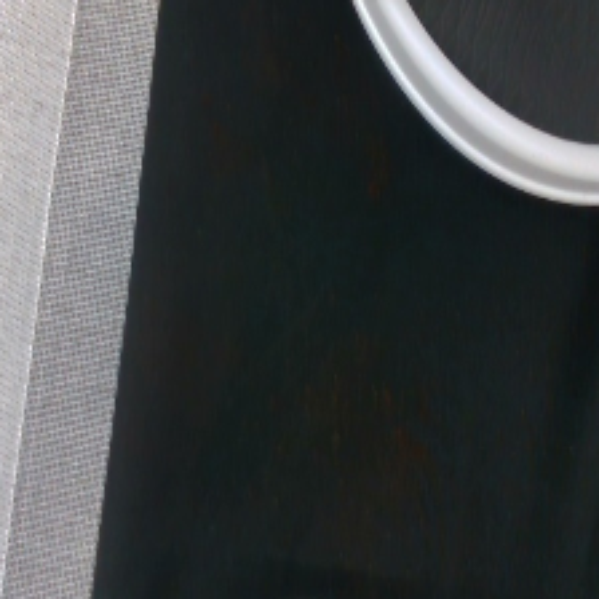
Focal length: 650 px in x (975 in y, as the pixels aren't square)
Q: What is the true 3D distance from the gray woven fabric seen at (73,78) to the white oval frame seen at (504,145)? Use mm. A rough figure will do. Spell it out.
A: two hundred twenty-four millimetres
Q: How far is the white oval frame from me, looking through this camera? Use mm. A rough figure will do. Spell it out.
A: three hundred forty-five millimetres
